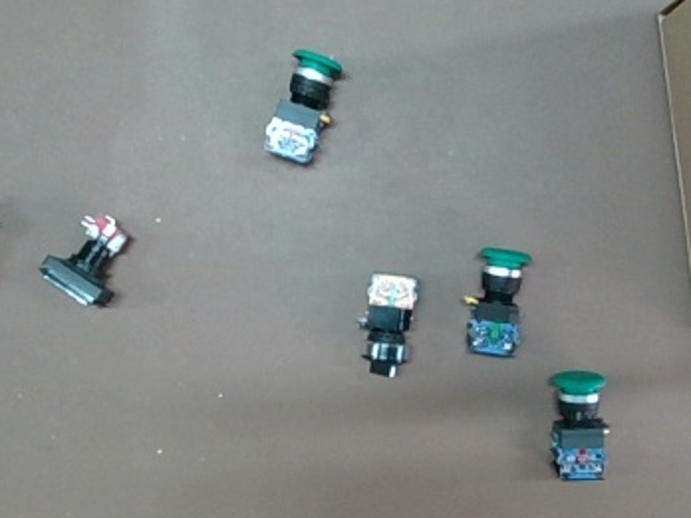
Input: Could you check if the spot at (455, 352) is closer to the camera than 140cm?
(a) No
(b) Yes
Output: b
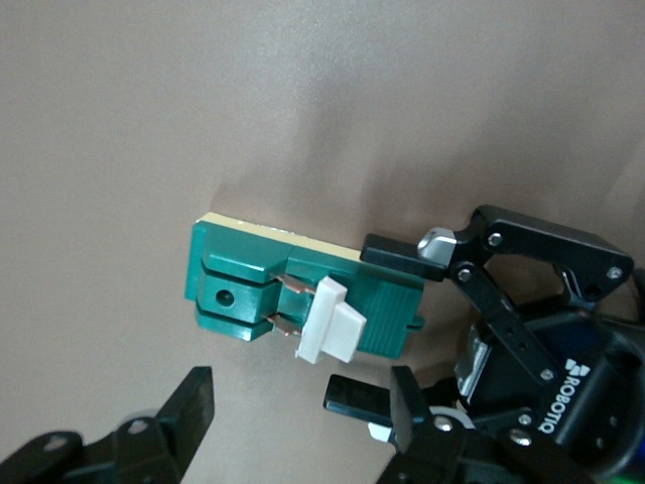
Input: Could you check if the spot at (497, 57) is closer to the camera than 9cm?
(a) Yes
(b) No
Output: b
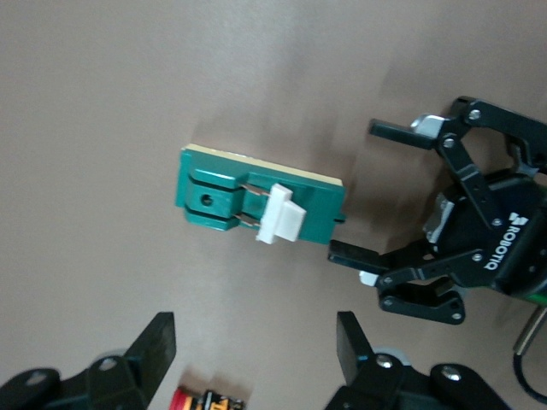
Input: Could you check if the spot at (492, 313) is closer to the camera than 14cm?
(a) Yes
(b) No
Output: b
